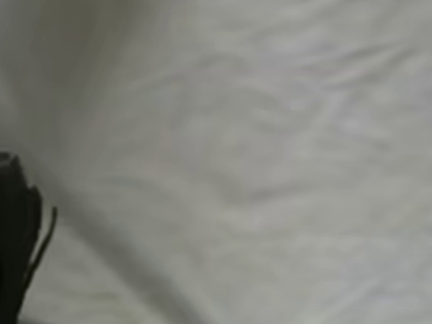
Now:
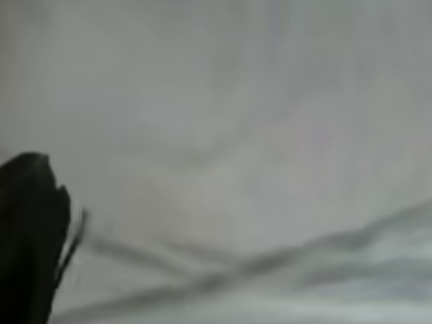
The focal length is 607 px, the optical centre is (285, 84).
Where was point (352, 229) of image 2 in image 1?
out of view
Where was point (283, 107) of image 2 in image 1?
out of view
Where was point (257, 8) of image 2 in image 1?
out of view
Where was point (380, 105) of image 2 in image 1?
out of view
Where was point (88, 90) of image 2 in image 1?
out of view
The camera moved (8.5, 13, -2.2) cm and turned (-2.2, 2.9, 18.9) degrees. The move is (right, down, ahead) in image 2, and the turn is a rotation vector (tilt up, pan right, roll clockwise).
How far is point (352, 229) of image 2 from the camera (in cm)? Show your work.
Same point in image 1: out of view, so can't triangulate
Depth by eye ≈ 30.4 cm
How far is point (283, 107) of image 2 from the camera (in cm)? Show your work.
Same point in image 1: out of view, so can't triangulate
Depth by eye ≈ 30.2 cm
